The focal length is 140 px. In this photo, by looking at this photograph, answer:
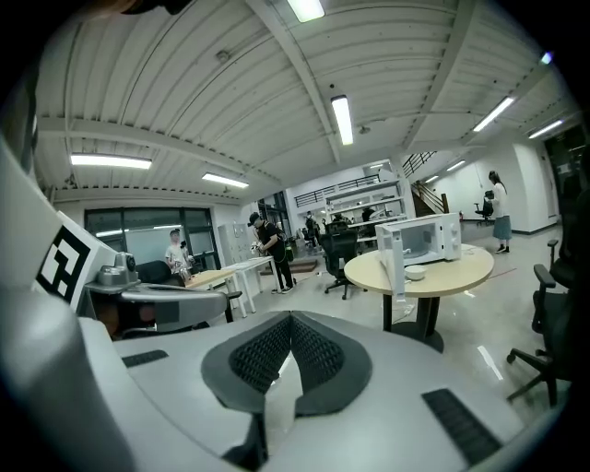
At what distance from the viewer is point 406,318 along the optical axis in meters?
1.087

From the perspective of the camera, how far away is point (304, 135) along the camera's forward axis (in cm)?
236.0

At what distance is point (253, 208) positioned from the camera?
5.313 meters

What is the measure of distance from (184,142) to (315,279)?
11.699 feet

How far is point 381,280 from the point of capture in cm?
62.1

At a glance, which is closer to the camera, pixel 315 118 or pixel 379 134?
pixel 315 118

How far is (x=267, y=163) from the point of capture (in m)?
3.182

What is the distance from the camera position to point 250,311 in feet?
7.086

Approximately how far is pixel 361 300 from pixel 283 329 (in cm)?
205.2

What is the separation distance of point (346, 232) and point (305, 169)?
9.832ft

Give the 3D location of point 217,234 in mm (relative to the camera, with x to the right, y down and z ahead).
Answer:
(-2514, -255, 4361)

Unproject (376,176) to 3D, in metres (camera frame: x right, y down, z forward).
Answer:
(3.122, -2.429, 4.427)

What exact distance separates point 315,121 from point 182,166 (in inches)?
107.50

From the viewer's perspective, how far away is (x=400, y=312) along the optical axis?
1.210 meters

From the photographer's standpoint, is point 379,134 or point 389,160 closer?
point 379,134

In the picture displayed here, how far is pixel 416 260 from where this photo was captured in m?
0.634

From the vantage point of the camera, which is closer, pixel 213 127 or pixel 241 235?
pixel 213 127

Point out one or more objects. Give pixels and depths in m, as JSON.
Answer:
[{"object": "bowl", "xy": [417, 273], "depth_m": 0.492}]
